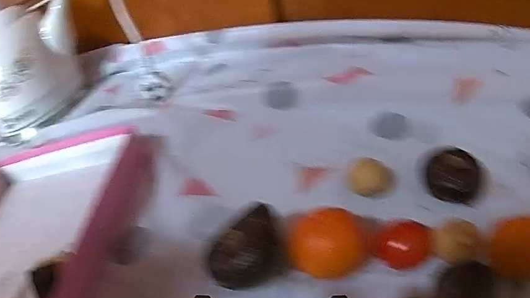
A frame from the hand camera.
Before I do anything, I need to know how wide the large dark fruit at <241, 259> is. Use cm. 4.3 centimetres
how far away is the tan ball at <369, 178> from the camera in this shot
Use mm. 234 millimetres
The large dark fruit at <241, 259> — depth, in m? 0.190 metres
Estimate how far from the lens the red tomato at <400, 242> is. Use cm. 18.9 centimetres
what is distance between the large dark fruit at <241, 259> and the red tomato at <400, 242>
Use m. 0.082 metres
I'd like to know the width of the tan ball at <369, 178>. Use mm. 29 millimetres
